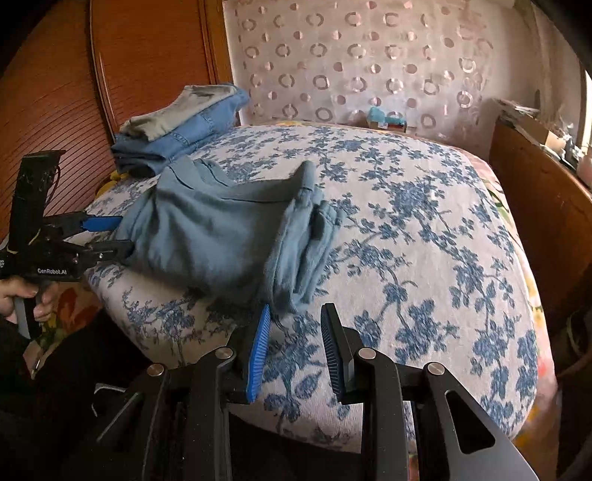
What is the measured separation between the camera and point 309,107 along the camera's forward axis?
1879 millimetres

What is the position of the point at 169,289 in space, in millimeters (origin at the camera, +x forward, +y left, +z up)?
(164, 102, -38)

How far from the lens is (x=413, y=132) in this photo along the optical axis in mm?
1637

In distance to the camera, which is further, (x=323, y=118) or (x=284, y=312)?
(x=323, y=118)

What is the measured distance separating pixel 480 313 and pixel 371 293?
9.0 cm

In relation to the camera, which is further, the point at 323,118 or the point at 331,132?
the point at 323,118

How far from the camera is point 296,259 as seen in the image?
0.506 ft

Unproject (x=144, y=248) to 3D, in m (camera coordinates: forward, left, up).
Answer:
(0.172, 0.133, -0.006)

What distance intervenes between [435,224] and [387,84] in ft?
6.314

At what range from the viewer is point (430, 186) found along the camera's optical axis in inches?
9.93

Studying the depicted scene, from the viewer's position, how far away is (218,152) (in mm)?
384

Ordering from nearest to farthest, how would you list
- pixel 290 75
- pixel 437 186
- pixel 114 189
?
pixel 437 186 → pixel 114 189 → pixel 290 75

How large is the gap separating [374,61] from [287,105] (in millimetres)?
914

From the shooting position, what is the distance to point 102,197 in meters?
0.343

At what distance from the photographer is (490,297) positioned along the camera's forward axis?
0.131 metres

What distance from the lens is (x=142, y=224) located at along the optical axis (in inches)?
7.49

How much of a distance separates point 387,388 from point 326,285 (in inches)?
4.10

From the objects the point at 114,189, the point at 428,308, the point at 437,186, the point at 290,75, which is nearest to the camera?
the point at 428,308

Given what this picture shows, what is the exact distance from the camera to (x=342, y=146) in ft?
1.165

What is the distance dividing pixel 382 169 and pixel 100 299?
366 mm

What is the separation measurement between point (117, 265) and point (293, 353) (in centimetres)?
20.1

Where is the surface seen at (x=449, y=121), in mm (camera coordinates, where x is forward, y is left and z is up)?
(1416, -1262, 1006)

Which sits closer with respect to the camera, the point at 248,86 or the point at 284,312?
the point at 284,312
